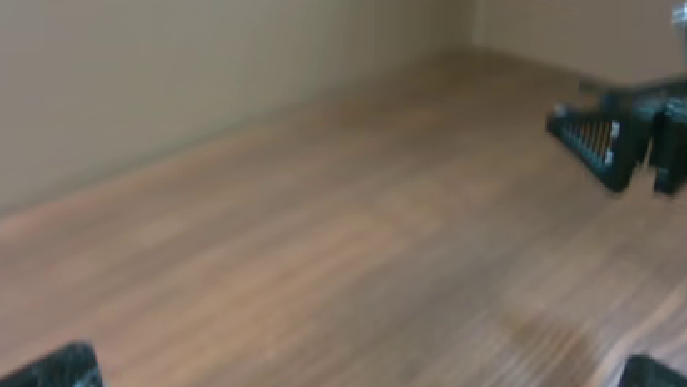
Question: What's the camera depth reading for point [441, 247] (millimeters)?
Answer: Approximately 593 mm

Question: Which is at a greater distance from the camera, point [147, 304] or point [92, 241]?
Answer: Point [92, 241]

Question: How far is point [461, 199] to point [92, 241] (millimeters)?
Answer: Approximately 438 mm

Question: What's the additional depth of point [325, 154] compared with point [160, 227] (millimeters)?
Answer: Approximately 132 mm

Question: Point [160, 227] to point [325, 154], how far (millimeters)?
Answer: Approximately 252 mm

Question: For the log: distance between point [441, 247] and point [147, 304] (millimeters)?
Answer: Approximately 309 mm

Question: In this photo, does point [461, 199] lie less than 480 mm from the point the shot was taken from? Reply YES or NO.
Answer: NO

